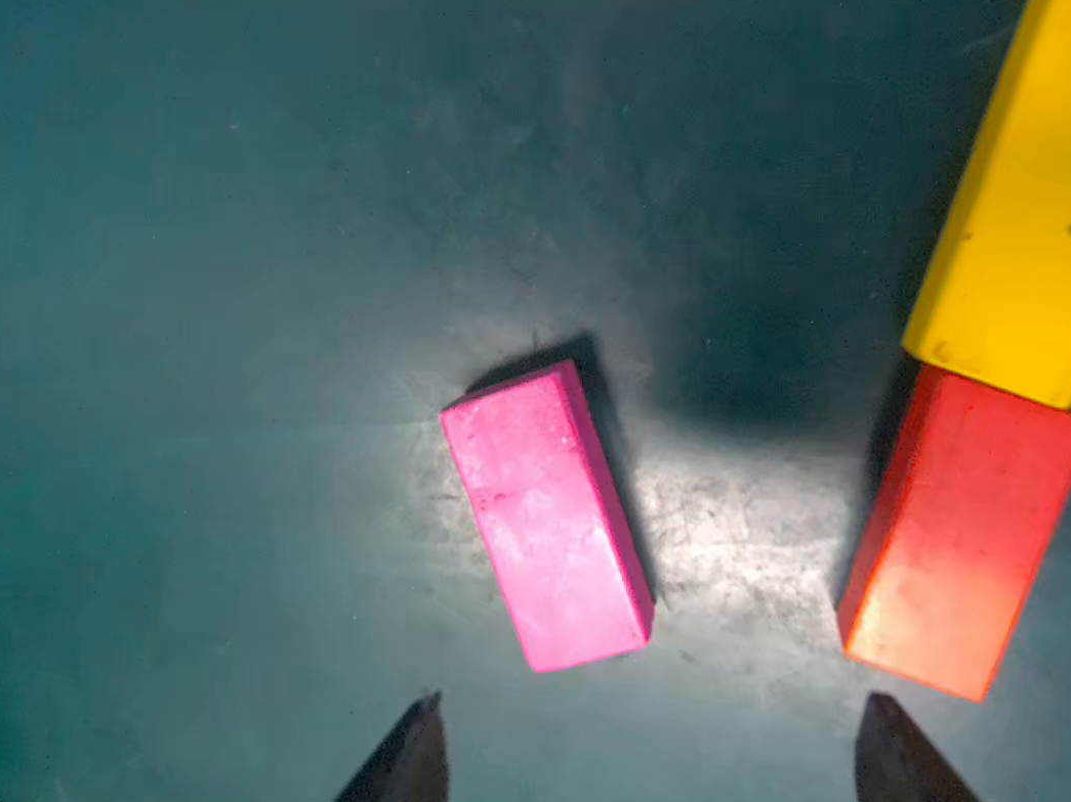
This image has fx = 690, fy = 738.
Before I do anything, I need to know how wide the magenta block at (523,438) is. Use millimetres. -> 31 millimetres
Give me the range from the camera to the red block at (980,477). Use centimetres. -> 13.6 centimetres
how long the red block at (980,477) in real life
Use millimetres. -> 58 millimetres
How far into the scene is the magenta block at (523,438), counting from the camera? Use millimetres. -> 146 millimetres
